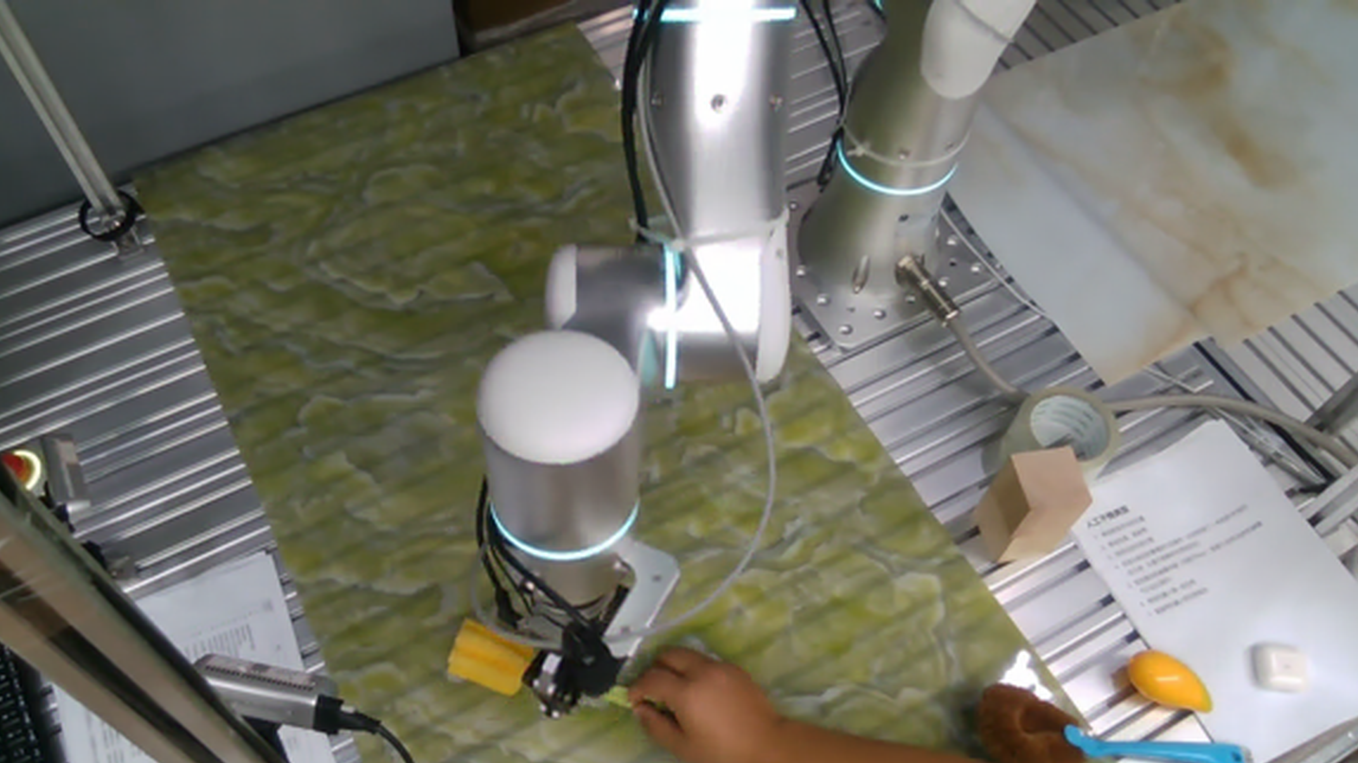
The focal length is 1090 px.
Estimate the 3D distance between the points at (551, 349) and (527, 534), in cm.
14.4
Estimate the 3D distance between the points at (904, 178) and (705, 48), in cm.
50.5
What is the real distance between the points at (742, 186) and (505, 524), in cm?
26.2
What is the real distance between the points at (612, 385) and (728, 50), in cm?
21.8
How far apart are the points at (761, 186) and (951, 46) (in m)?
0.359
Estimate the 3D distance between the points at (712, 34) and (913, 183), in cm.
51.8
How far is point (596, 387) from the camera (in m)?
0.594
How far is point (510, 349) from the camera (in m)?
0.604
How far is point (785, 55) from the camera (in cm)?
67.5
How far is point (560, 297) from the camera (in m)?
0.631
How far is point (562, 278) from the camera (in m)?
0.703
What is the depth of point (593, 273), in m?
0.706
